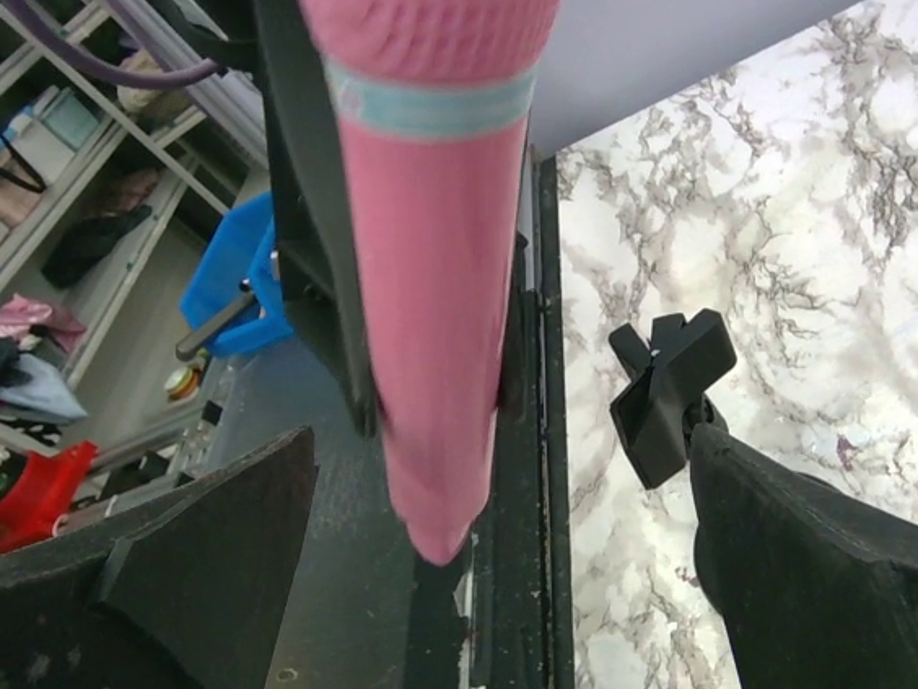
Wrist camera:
How far away from the fingertips is the pink microphone?
a. 40 mm b. 88 mm
Answer: b
